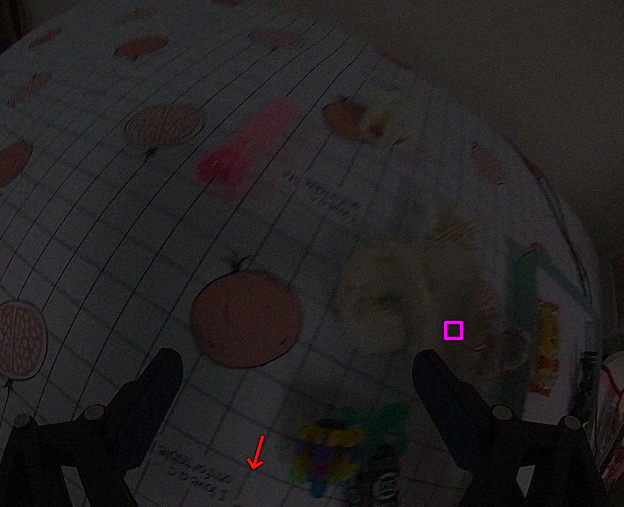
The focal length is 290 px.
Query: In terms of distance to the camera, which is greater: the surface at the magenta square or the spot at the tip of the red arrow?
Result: the surface at the magenta square
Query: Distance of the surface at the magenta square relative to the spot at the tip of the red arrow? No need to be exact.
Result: approx. 7 in
